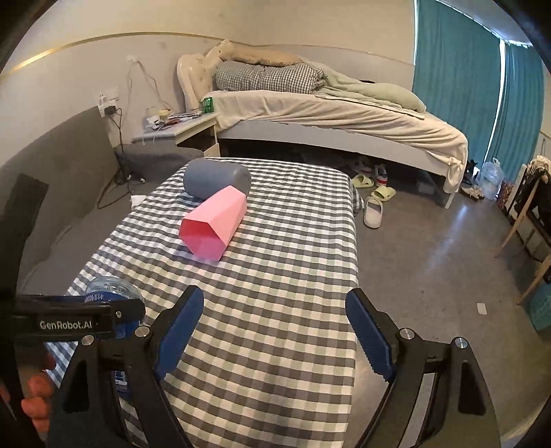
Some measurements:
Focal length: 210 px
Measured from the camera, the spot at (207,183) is 32.2 centimeters away.
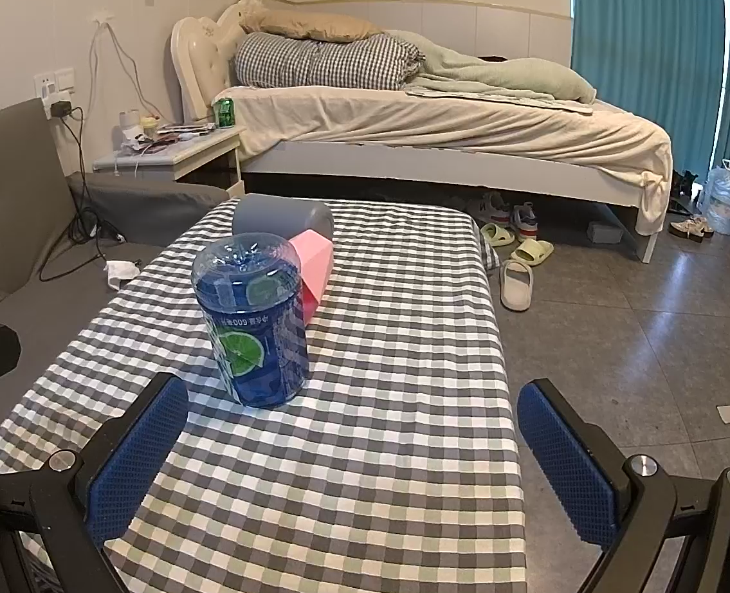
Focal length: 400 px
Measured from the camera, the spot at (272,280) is 23.4 centimeters away.
